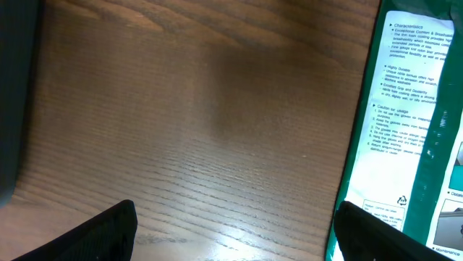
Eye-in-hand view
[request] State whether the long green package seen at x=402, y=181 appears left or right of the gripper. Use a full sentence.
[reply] Compared with the jaws, the long green package seen at x=402, y=181 is off to the right.
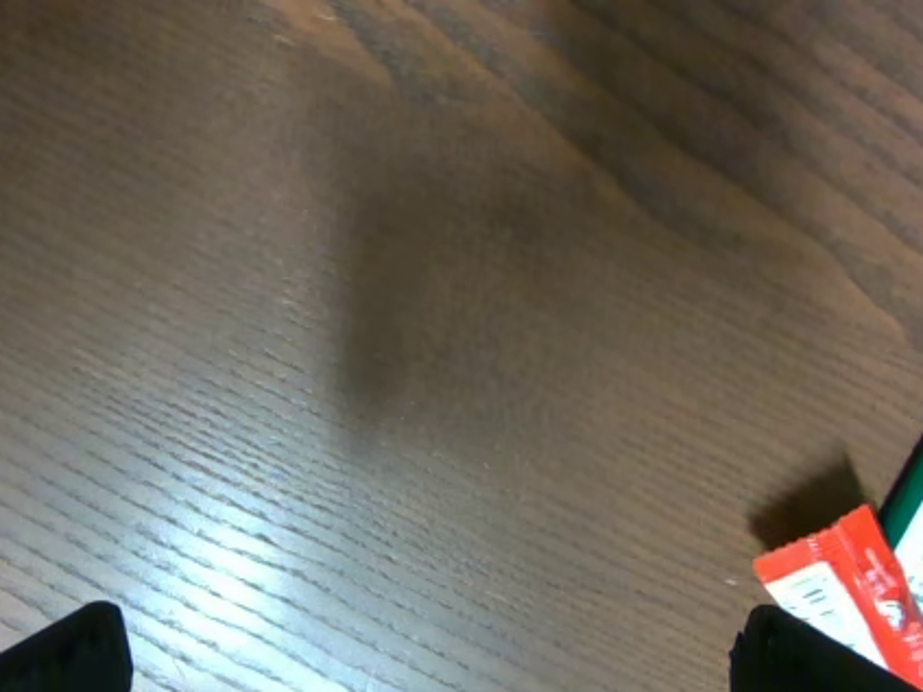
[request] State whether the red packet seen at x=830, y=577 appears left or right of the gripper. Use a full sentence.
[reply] Compared with the jaws, the red packet seen at x=830, y=577 is off to the right.
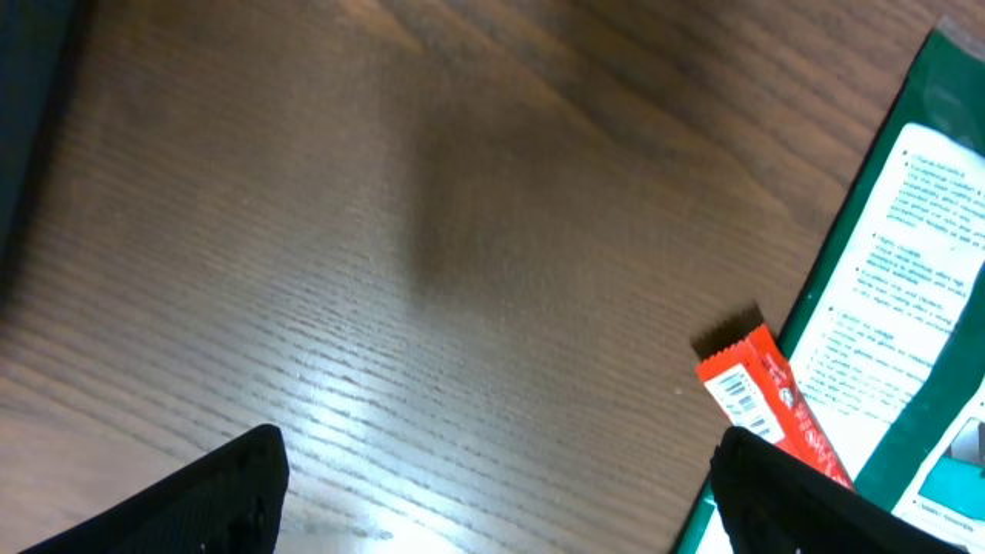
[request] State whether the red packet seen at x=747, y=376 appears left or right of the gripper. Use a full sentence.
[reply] Compared with the jaws, the red packet seen at x=747, y=376 is off to the right.
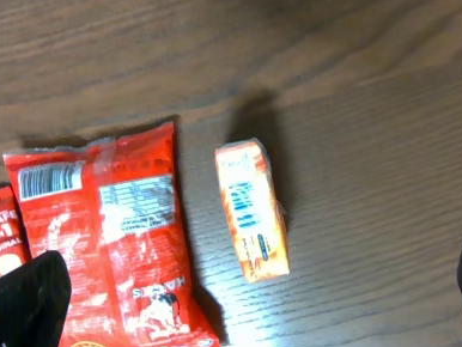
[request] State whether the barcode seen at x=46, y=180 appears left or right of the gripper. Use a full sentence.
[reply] Compared with the jaws, the barcode seen at x=46, y=180 is off to the left.
